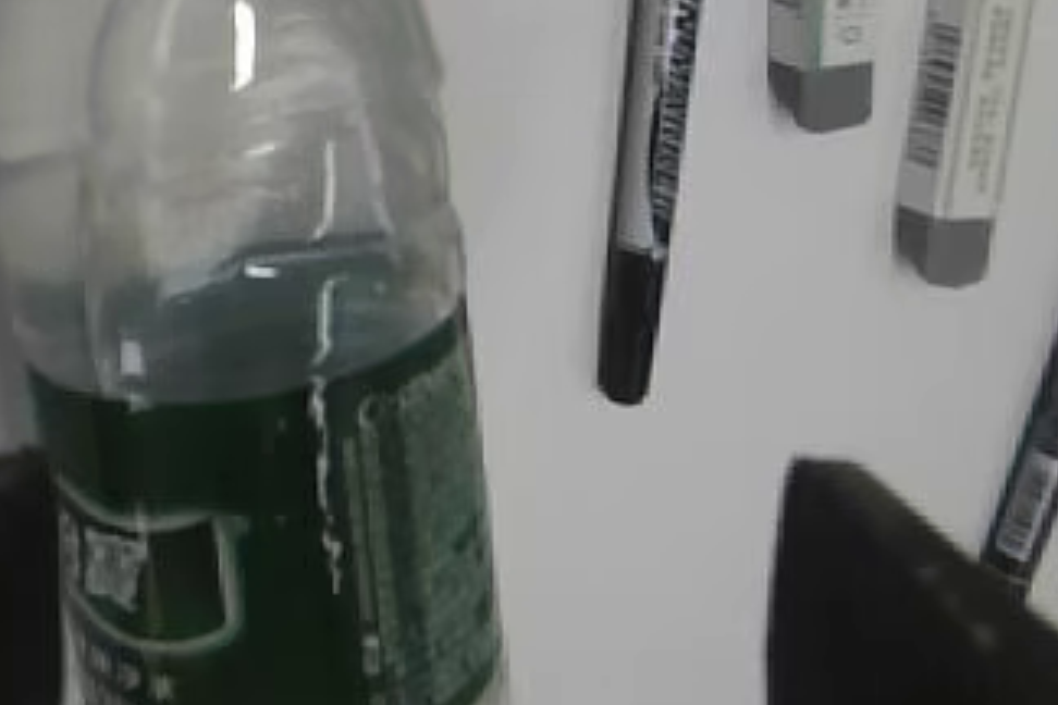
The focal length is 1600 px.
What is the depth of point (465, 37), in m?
0.252
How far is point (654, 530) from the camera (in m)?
0.293
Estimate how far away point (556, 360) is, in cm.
27.4
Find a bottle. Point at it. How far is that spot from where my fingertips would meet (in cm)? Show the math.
Where the fingertips would meet: at (410, 568), depth ≈ 12.0 cm
Bottle: at (217, 171), depth ≈ 18.7 cm
Forward = object depth − fingertip depth = 18.7 − 12.0 = 6.7 cm
Right of the fingertips ≈ -2.1 cm
Down from the fingertips ≈ -2.9 cm
Total distance = √(forward² + right² + down²) = √(6.7² + (-2.1)² + (-2.9)²) = 7.6 cm
